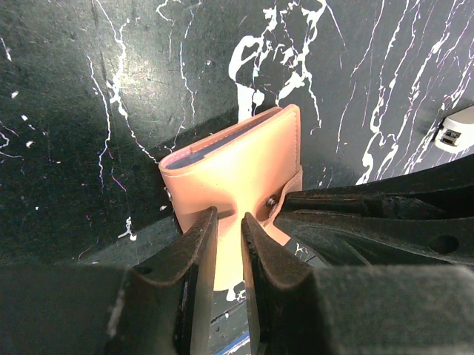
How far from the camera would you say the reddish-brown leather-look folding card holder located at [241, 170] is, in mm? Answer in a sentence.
I'd estimate 140 mm.
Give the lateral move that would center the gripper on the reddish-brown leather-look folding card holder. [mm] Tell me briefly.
6 mm to the right, more or less.
